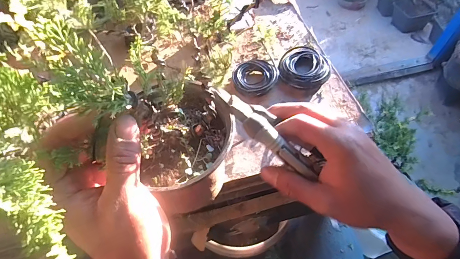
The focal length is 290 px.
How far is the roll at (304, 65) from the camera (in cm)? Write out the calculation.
Endpoints: (278, 67), (330, 67)
Physical size ≈ 9.4 cm
Apparent size = 330 - 278 = 52 px
Distance from the camera = focal length * physical size / apparent size = 290 * 9.4 / 52 = 52.4 cm
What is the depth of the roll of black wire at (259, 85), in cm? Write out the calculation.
Endpoints: (231, 78), (278, 78)
Physical size ≈ 8.3 cm
Apparent size = 278 - 231 = 47 px
Distance from the camera = focal length * physical size / apparent size = 290 * 8.3 / 47 = 51.2 cm
